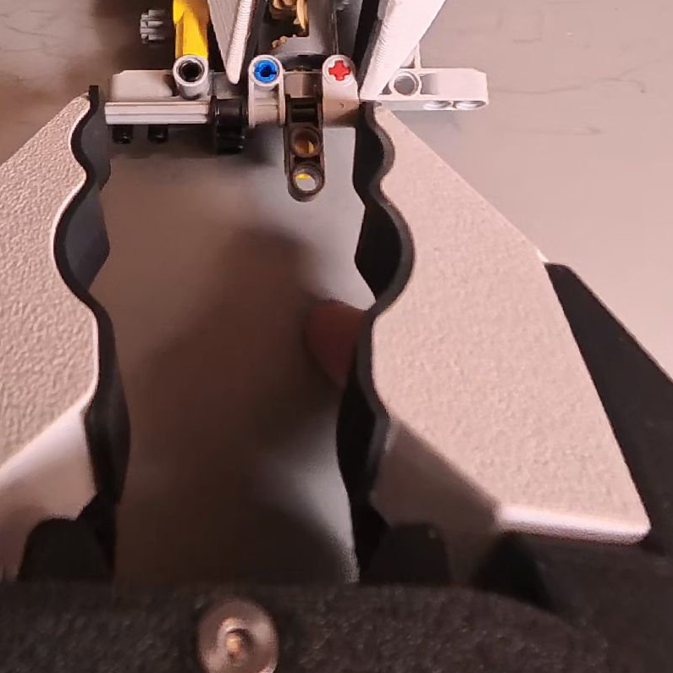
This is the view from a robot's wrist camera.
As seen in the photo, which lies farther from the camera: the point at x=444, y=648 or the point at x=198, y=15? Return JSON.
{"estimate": "point at x=198, y=15"}
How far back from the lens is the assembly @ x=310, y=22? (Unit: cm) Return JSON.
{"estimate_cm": 14.2}
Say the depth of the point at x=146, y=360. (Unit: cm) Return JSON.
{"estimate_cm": 15.2}
